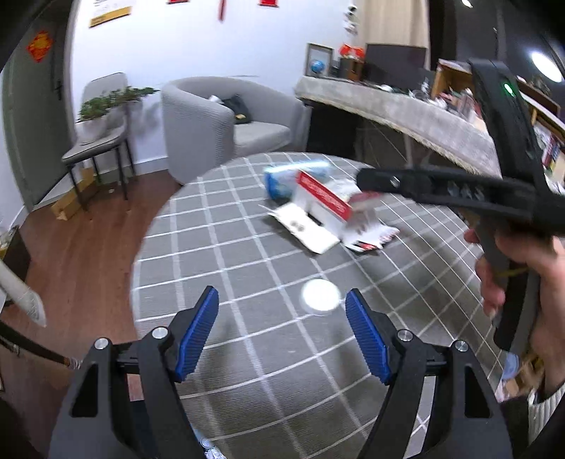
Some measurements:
**Tell me the width of the pale round lid at [320, 297] in the real world.**
32 mm

**Judging from the image, how far is the grey checked cloth at [281, 381] from the pale round lid at [320, 297]?**
Around 72 mm.

